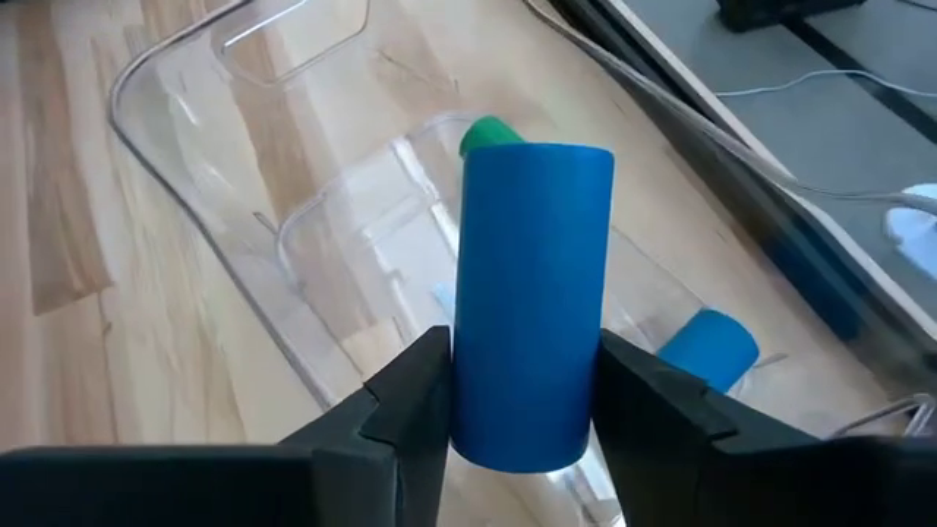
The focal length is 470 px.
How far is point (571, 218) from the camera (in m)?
0.09
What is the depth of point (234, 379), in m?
0.23
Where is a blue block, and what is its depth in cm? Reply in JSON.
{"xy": [707, 349], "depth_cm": 19.4}
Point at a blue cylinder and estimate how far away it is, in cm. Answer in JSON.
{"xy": [535, 293], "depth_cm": 8.7}
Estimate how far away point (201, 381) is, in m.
0.23
